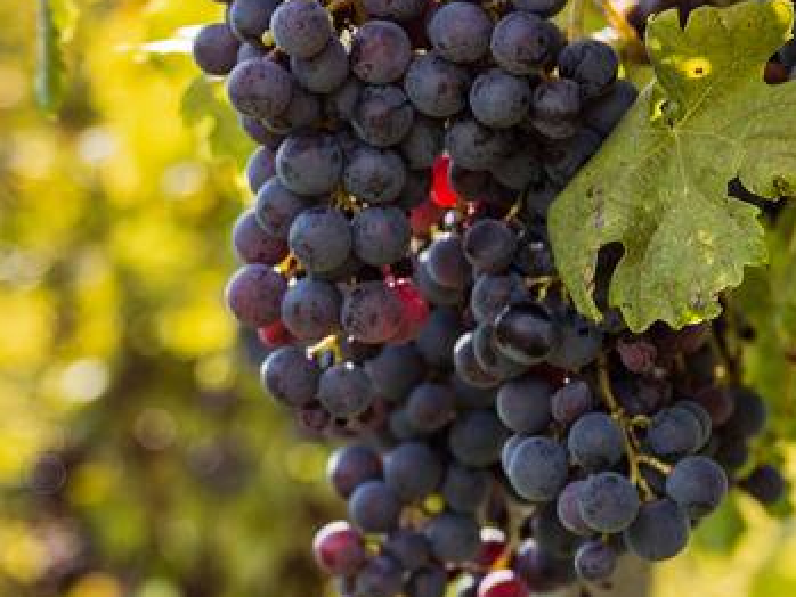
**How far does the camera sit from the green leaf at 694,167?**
0.370 metres.

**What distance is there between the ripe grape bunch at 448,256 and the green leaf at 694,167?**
0.069 metres.

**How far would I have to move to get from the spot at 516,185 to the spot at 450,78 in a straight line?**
0.035 metres.

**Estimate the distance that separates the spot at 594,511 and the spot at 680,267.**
0.061 metres.

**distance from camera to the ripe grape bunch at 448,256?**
0.407 metres.

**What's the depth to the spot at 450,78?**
0.364 metres.

